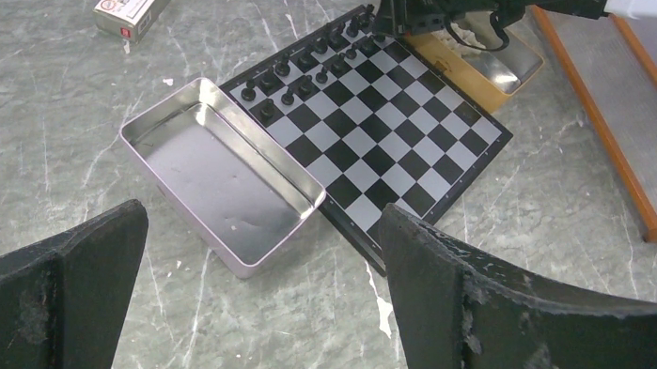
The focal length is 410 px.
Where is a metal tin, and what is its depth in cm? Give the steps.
Position in the image: (239, 187)
Opposite edges: (155, 106), (287, 238)
Size in the image = sqrt((287 - 155)^2 + (238 - 106)^2) = 187 px
Physical size: about 19.8 cm
Distance = focal length * physical size / size in the image = 410 * 19.8 / 187 = 43.4 cm
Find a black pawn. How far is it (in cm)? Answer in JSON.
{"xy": [247, 93], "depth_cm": 48.3}
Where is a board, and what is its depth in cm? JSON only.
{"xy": [383, 130], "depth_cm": 49.9}
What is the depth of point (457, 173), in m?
0.49
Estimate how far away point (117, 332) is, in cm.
12.2
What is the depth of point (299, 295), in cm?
40.3
